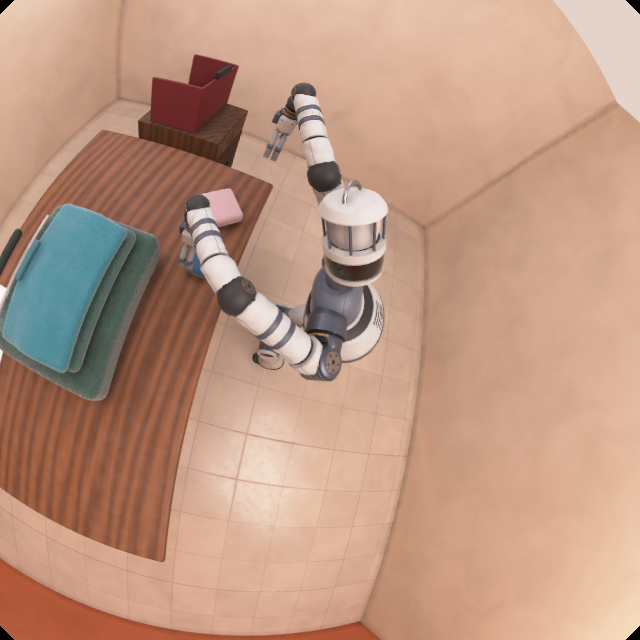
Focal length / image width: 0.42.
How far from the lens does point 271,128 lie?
193.4 cm

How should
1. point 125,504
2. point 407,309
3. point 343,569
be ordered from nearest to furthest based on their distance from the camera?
point 125,504, point 343,569, point 407,309

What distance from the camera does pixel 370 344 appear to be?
875 millimetres

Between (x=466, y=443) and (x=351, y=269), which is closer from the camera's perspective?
(x=351, y=269)

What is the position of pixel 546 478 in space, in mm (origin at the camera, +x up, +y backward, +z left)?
(-846, -872, -1208)

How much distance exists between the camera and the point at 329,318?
2.323 feet

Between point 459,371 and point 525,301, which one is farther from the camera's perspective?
point 459,371

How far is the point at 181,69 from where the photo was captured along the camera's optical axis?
1.318 metres

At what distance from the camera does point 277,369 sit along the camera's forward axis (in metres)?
1.539

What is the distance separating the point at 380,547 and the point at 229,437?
155.2 cm

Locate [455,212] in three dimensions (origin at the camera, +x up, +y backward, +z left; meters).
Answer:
(1.090, -2.313, -1.373)

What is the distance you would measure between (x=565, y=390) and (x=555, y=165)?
168.8 centimetres

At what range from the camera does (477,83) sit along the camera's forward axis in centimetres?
112.6

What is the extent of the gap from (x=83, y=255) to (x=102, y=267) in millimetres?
67

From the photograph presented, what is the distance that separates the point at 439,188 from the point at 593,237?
153.1 cm

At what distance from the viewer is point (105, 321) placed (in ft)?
1.857

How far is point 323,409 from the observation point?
66.82 inches

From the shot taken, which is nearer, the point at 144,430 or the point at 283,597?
the point at 144,430

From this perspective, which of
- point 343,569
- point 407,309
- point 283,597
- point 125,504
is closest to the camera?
point 125,504

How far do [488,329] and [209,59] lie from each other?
2422mm

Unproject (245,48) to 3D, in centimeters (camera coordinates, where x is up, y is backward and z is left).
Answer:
(203.9, -119.6, 55.9)

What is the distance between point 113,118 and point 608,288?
396.9 centimetres

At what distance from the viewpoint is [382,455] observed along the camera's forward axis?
179.8cm
